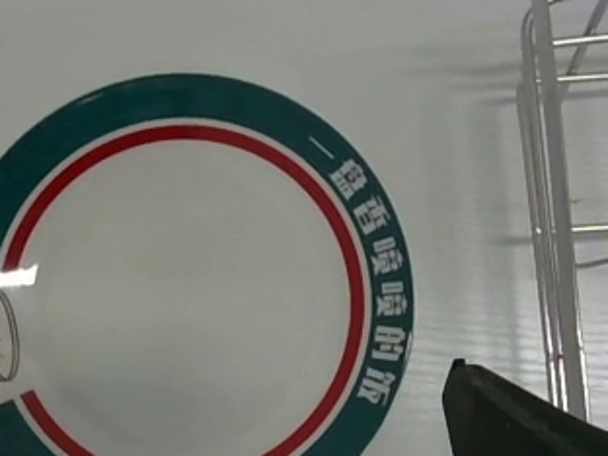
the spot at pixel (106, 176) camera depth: 34 cm
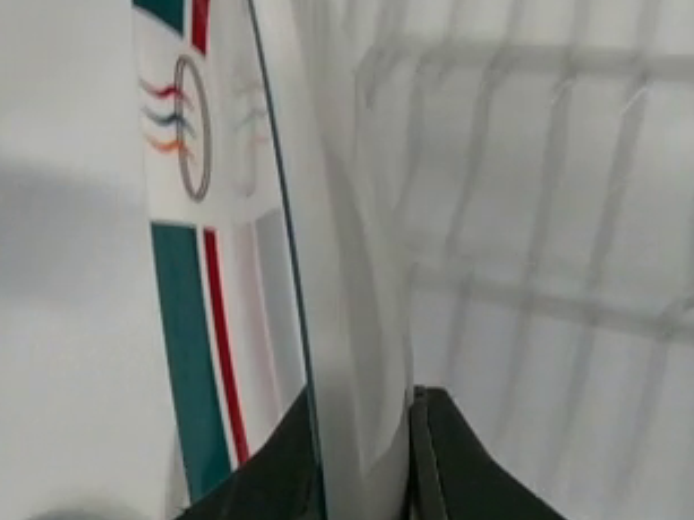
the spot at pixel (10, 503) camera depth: 59 cm
